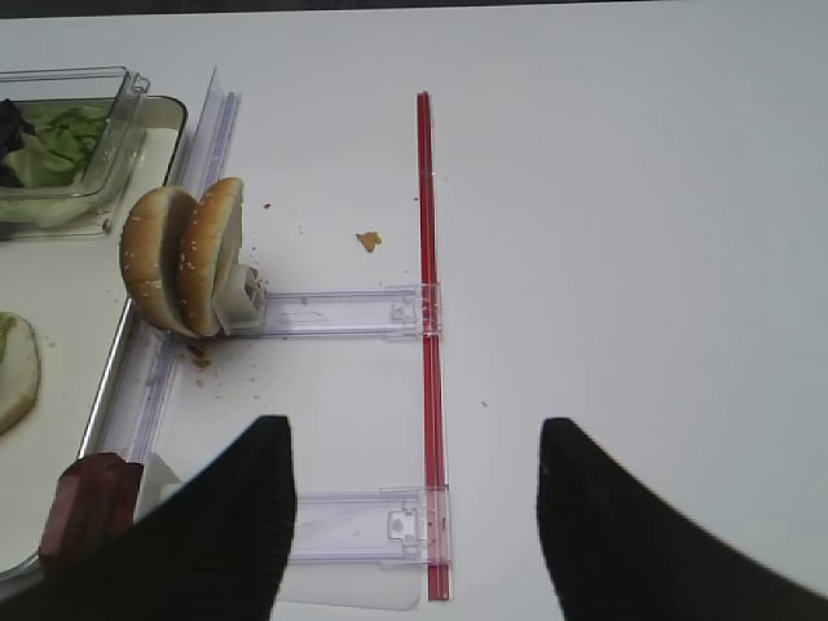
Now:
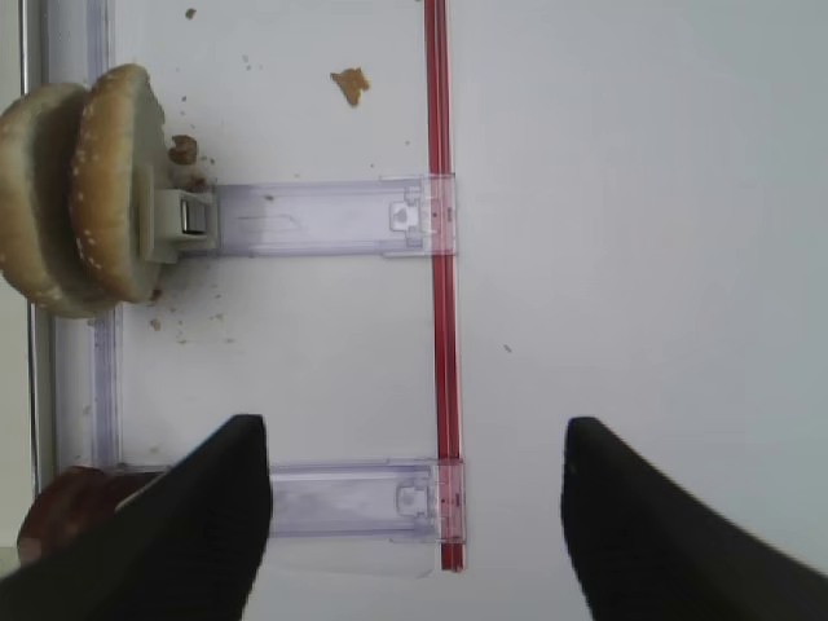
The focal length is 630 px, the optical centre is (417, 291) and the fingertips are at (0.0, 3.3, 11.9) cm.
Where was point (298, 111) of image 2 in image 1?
[331, 255]
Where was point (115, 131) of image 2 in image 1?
[218, 209]
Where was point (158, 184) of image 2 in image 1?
[234, 262]
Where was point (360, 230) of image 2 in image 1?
[368, 320]
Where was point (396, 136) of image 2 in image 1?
[398, 268]
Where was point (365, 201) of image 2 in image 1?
[373, 302]
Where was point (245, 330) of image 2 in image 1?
[271, 389]
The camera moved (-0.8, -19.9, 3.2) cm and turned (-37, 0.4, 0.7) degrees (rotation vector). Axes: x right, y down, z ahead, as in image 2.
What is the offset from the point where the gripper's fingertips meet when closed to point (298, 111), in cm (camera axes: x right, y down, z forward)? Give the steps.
In image 1: (331, 255)
Lens distortion: small
Corrected for the turn = (331, 255) rotated by (37, -0.4, -0.7) degrees = (295, -241)
Parallax in y = -241 - 111 = -352 px
Pixels from centre = -241 - 291 = -532 px
Depth = (focal length * move down - pixels from centre * move ahead) / parallax = (630 * (-19.9) - (-532) * 3.2) / (-352) = (-12537 - (-1702.4)) / (-352) = -10834.6 / (-352) = 30.8 cm
Right of the camera = (x - centre x) * depth / focal length = (298 - 417) * 30.8 / 630 = -5.8 cm
Down from the camera = (y - centre y) * depth / focal length = (111 - 291) * 30.8 / 630 = -8.8 cm
From the fingertips = (right, down, depth) - fingertips = (-5.8, -8.8, 30.8) - (0.0, 3.3, 11.9) = (-5.8, -12.1, 18.9) cm
Is that point where the fingertips would close? no
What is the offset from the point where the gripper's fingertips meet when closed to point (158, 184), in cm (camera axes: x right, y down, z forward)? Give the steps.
In image 1: (234, 262)
Lens distortion: small
Corrected for the turn = (234, 262) rotated by (37, -0.4, -0.7) degrees = (171, -228)
Parallax in y = -228 - 184 = -412 px
Pixels from centre = -228 - 291 = -519 px
Depth = (focal length * move down - pixels from centre * move ahead) / parallax = (630 * (-19.9) - (-519) * 3.2) / (-412) = (-12537 - (-1660.8)) / (-412) = -10876.2 / (-412) = 26.4 cm
Right of the camera = (x - centre x) * depth / focal length = (158 - 417) * 26.4 / 630 = -10.9 cm
Down from the camera = (y - centre y) * depth / focal length = (184 - 291) * 26.4 / 630 = -4.5 cm
From the fingertips = (right, down, depth) - fingertips = (-10.9, -4.5, 26.4) - (0.0, 3.3, 11.9) = (-10.9, -7.8, 14.5) cm
Is that point where the fingertips would close? no
